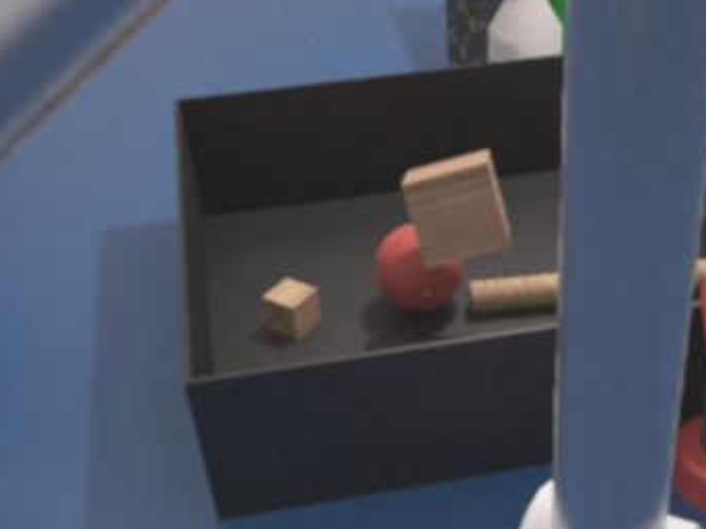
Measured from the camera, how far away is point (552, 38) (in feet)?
3.518

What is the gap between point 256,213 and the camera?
110.7 centimetres

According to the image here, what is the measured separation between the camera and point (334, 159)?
1.092 metres

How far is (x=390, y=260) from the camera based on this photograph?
918 mm

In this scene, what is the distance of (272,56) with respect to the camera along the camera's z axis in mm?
1407

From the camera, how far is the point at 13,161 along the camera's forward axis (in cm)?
123.7

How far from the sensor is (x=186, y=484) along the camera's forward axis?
2.665 ft
